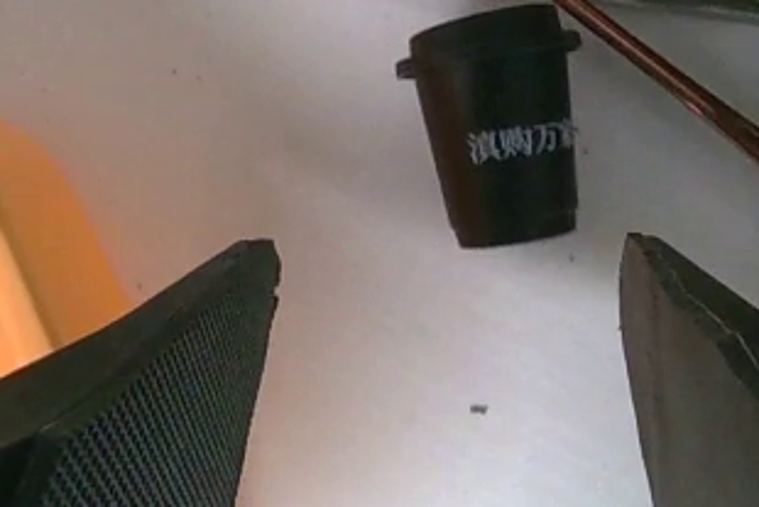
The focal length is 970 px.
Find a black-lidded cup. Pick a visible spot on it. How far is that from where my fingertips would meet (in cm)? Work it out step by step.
Where the fingertips would meet: at (411, 267), depth ≈ 14.9 cm
Black-lidded cup: at (493, 82), depth ≈ 17.4 cm
Ahead = object depth − fingertip depth = 17.4 − 14.9 = 2.5 cm
Right of the fingertips ≈ 1.4 cm
Down from the fingertips ≈ -3.0 cm
Total distance = √(ahead² + right² + down²) = √(2.5² + 1.4² + (-3.0)²) = 4.1 cm
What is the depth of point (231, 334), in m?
0.127
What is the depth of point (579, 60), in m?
0.203
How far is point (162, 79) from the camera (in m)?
0.214
